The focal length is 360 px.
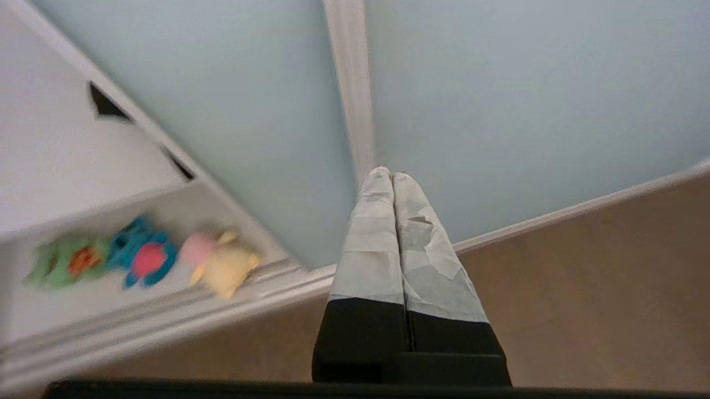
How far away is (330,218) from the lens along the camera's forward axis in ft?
1.944

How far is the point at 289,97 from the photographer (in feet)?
1.016

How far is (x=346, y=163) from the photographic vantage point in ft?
1.450

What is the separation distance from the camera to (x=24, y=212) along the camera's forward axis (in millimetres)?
480

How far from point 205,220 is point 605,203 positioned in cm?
114.7

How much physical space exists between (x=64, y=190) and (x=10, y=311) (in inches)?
27.42

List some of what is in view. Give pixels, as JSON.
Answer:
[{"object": "sliding wardrobe door", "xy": [499, 100]}]

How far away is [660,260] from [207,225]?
126.8 centimetres

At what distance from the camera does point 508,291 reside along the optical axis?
963 mm

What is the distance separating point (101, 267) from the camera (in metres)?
0.886

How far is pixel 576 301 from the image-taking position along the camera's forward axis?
94.6 cm

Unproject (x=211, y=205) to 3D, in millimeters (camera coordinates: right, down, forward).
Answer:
(-407, 7, 991)

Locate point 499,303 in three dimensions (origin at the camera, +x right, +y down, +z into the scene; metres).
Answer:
(0.384, 0.271, 0.950)

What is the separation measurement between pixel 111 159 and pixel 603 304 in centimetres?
115.3

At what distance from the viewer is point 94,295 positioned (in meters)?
0.906
